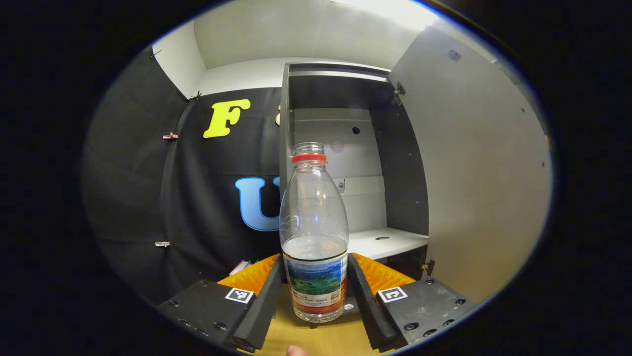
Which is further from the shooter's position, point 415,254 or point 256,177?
point 256,177

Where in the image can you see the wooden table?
(321, 341)

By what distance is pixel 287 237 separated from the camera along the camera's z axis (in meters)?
0.112

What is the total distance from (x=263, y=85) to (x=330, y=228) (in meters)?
1.159

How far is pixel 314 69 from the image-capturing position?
0.388 metres

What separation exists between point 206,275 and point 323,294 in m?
0.947

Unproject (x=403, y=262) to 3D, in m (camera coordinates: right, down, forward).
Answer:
(0.304, 0.322, 0.413)

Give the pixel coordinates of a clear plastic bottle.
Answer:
(314, 232)

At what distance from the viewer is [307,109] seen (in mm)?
661

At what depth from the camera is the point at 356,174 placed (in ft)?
2.027

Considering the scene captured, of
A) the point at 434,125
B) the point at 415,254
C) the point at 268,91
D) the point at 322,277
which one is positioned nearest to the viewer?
the point at 322,277

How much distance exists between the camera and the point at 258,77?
891 millimetres

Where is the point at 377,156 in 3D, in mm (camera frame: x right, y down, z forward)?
(273, -113, 643)

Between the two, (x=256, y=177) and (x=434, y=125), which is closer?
(x=434, y=125)

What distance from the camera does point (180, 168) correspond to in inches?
26.05

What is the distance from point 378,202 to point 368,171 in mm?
152

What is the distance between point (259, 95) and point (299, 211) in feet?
3.442

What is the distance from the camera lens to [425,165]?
0.340 metres

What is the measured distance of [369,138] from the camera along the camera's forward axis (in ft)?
2.156

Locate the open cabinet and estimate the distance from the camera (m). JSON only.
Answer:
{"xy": [340, 163], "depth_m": 0.622}
